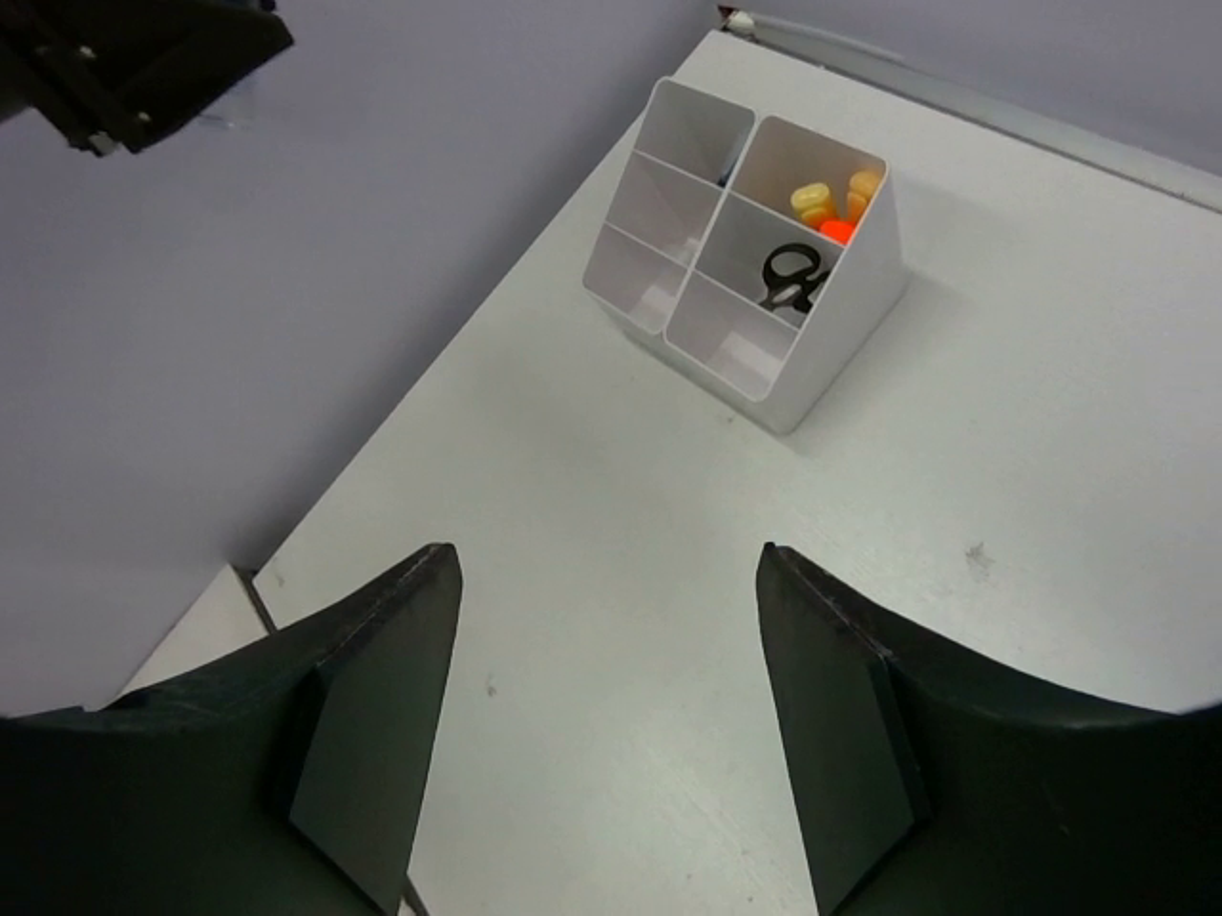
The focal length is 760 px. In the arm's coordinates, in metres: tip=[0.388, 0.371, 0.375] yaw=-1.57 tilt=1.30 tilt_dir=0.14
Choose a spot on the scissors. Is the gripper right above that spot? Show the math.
Scissors: pixel (791, 291)
Going straight down, the gripper lands at: (875, 708)
Offset right in the picture: about -0.011 m
Offset up in the picture: about 0.262 m
Picture right, in the arm's axes = (cos(yaw), sin(yaw)) = (cos(-1.57), sin(-1.57)) = (0.001, -1.000)
Picture up, in the arm's axes = (-sin(yaw), cos(yaw)) = (1.000, 0.001)
Move = offset right * picture right + offset up * picture up = -0.011 * (0.001, -1.000) + 0.262 * (1.000, 0.001) = (0.262, 0.011) m
Goal = tip + move = (0.388, 0.371) + (0.262, 0.011) = (0.650, 0.382) m
Length of the move = sqrt(0.262^2 + 0.011^2) = 0.262 m
Lined up (within 0.02 m)? 0.262 >= 0.02, so no
